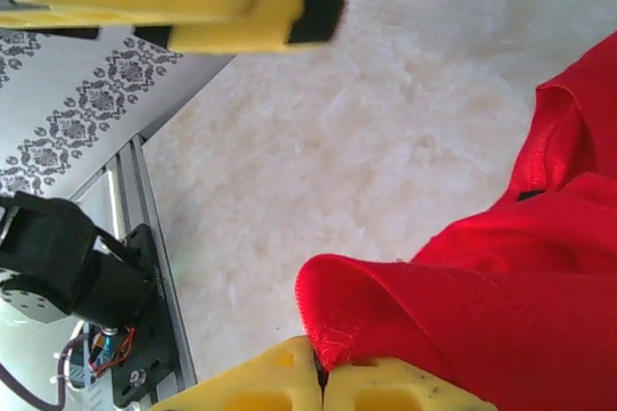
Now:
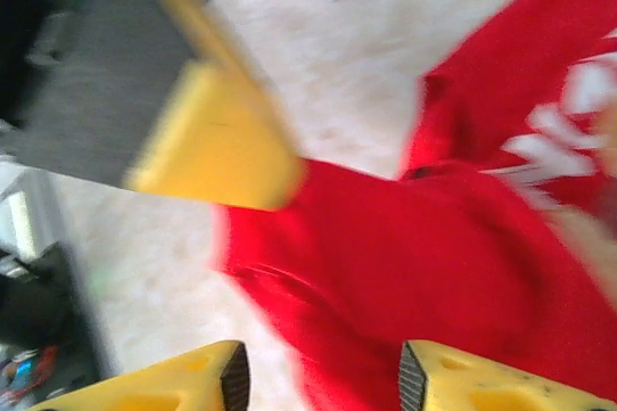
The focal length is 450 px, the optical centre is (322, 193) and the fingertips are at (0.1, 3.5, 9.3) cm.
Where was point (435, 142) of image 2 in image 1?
[546, 163]
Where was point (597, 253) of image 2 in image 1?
out of view
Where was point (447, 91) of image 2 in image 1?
[563, 107]
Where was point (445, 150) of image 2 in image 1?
[560, 174]
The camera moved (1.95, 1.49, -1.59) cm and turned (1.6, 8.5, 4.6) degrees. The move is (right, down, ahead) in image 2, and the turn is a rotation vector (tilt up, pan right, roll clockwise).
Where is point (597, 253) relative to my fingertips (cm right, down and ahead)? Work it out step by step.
In image 1: out of view, so can't triangulate
Depth ≈ 22.6 cm
Right of the camera ≈ 14.0 cm
Down from the camera ≈ 3.0 cm
Offset = (right, down, depth) − fingertips = (14.0, 3.0, 22.6) − (0.1, 3.5, 9.3) = (13.9, -0.5, 13.3) cm
Between the fingers? no
